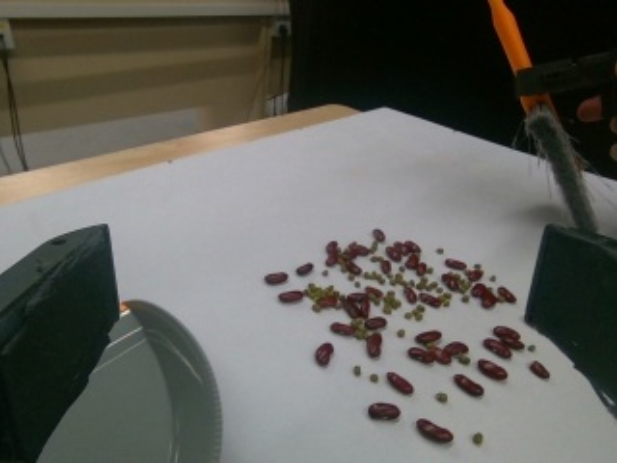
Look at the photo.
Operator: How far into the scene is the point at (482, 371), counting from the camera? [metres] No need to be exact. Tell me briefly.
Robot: 0.25m from the camera.
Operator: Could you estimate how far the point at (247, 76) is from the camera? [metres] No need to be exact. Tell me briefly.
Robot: 1.75m, roughly.
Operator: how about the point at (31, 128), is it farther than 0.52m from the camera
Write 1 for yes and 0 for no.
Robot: 1
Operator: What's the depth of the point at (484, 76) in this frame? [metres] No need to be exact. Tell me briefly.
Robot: About 0.91m from the camera.
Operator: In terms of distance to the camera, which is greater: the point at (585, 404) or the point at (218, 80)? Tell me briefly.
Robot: Looks like the point at (218, 80).
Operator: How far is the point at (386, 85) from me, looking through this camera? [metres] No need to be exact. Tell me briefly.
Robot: Approximately 1.15m.
